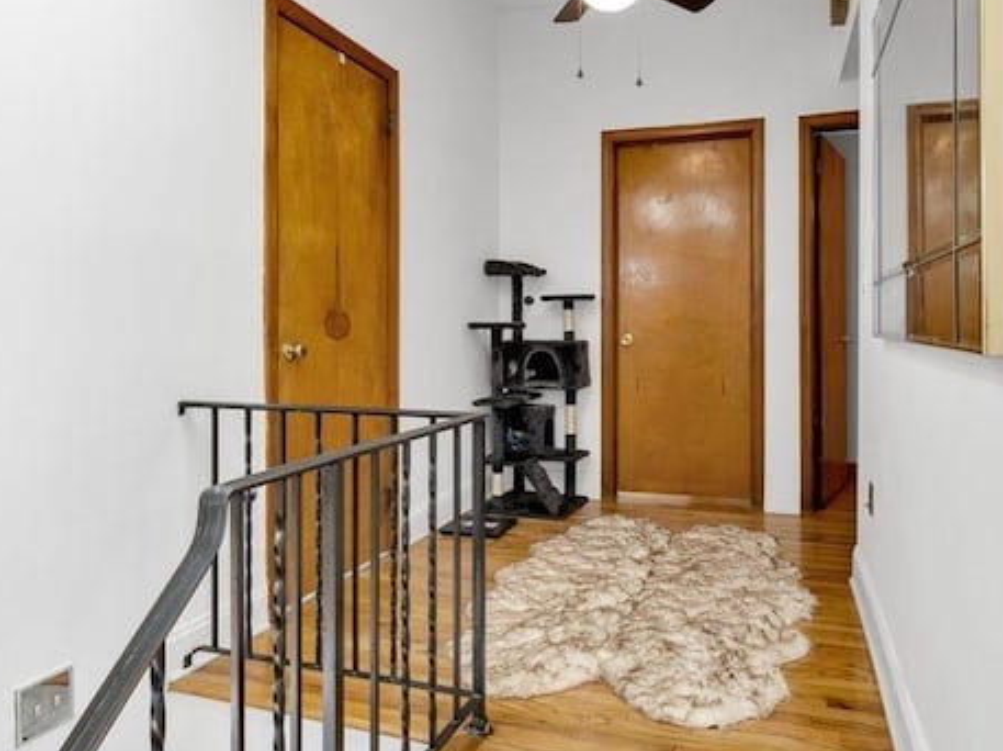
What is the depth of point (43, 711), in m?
1.936
